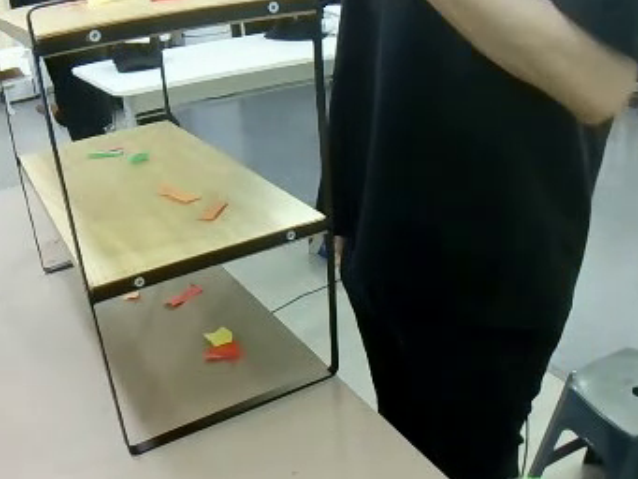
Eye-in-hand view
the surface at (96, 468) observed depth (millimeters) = 524
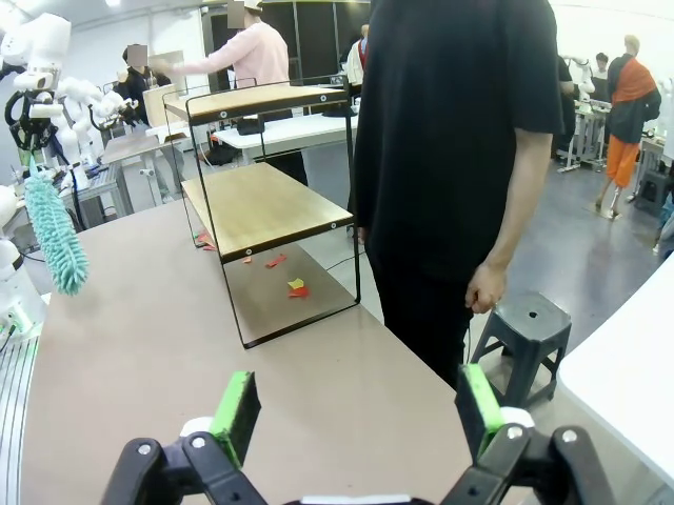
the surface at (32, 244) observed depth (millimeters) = 1936
